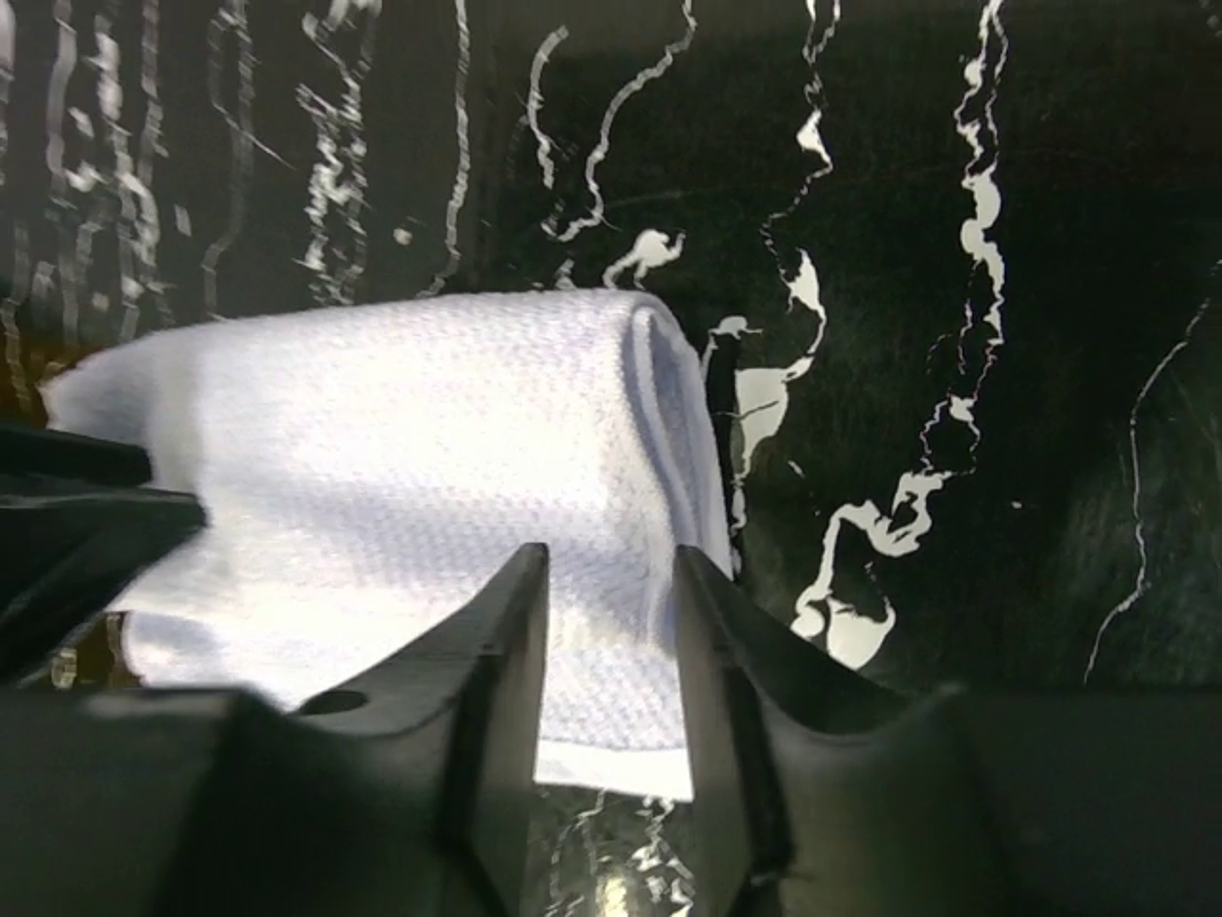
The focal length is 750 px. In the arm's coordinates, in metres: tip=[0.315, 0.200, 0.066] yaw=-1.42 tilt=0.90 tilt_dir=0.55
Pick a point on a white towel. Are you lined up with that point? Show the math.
White towel: pixel (371, 453)
Spot straight below the gripper: (665, 543)
Error right in the picture: about -0.092 m
Error up in the picture: about 0.020 m
Picture right, in the arm's axes = (cos(yaw), sin(yaw)) = (cos(-1.42), sin(-1.42)) = (0.150, -0.989)
Picture up, in the arm's axes = (-sin(yaw), cos(yaw)) = (0.989, 0.150)
Move = error right * picture right + error up * picture up = -0.092 * (0.150, -0.989) + 0.020 * (0.989, 0.150) = (0.006, 0.094) m
Goal = tip + move = (0.315, 0.200) + (0.006, 0.094) = (0.321, 0.294) m
Distance to move = sqrt(0.006^2 + 0.094^2) = 0.094 m
Lined up (within 0.02 m)? 0.094 >= 0.02, so no
